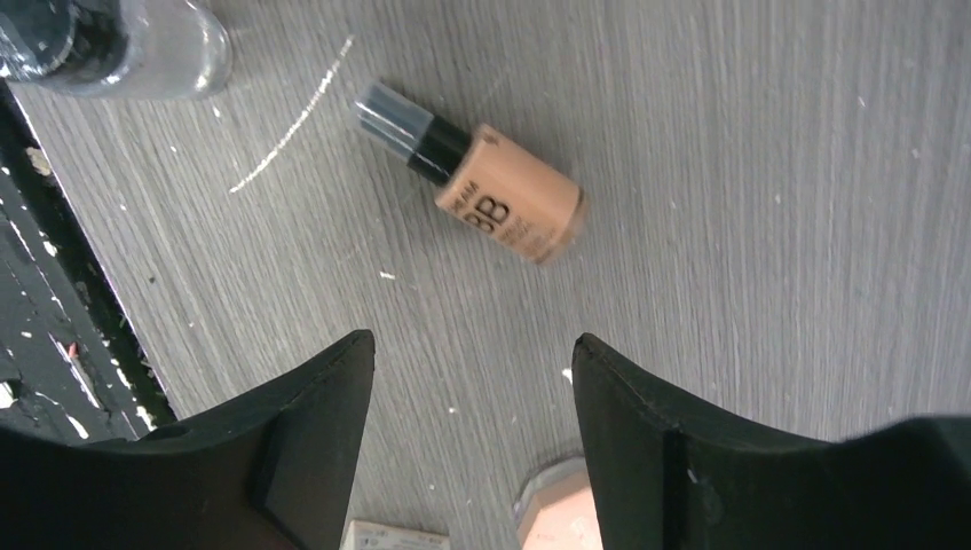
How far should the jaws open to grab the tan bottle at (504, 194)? It's about 3.4 centimetres across.
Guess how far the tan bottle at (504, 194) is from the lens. Looks like 18.2 centimetres.
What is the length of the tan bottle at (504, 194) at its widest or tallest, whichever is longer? Maybe 9.5 centimetres.
